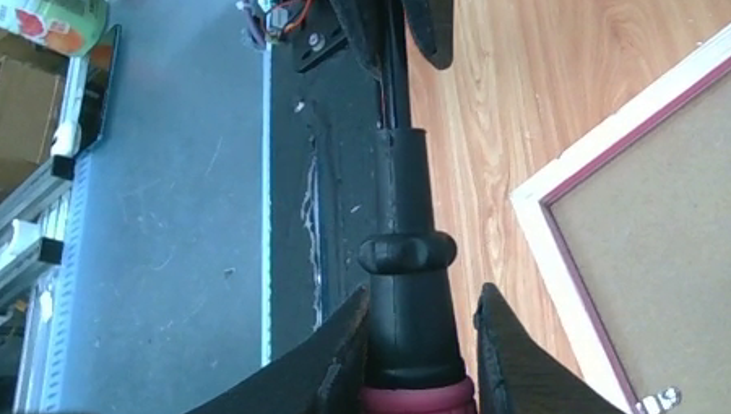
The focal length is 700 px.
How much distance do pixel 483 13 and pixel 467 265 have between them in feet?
0.539

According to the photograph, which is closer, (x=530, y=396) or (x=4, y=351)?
(x=530, y=396)

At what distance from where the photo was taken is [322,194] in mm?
503

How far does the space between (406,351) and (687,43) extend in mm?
281

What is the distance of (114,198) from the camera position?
30.53 inches

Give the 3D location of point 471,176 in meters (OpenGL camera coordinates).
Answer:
(0.063, 0.018, -0.404)

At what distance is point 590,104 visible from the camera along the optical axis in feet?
1.166

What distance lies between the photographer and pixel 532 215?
0.342m

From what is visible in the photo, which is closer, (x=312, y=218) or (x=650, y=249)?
(x=650, y=249)

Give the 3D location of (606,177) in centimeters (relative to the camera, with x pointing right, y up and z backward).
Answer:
(11.6, 1.4, -32.4)

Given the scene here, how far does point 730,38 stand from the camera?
0.288 meters

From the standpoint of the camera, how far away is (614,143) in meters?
0.318

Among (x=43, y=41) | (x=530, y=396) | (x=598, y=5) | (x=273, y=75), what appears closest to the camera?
(x=530, y=396)

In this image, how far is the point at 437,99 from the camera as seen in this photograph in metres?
0.447

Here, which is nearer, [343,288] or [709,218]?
[709,218]

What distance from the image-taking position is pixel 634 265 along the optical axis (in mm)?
301

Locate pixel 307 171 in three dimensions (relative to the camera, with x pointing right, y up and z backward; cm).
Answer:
(-4.0, 2.6, -52.4)

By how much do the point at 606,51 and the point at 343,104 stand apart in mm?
212

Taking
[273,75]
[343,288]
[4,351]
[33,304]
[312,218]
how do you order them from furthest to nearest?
[4,351] > [33,304] > [273,75] > [312,218] > [343,288]

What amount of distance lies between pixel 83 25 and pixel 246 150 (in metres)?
0.475

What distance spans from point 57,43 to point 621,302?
0.865m

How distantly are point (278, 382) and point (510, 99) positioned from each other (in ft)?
1.084

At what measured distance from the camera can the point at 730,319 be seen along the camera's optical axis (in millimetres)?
262
